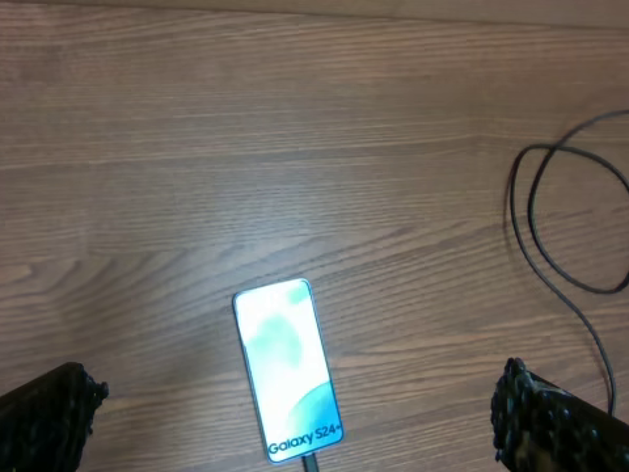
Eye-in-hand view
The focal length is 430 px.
(1) gap between jaw tips and the smartphone @ (300, 421)?
a) 120.4 centimeters
b) 62.9 centimeters
c) 230.4 centimeters
d) 32.9 centimeters
Solution: d
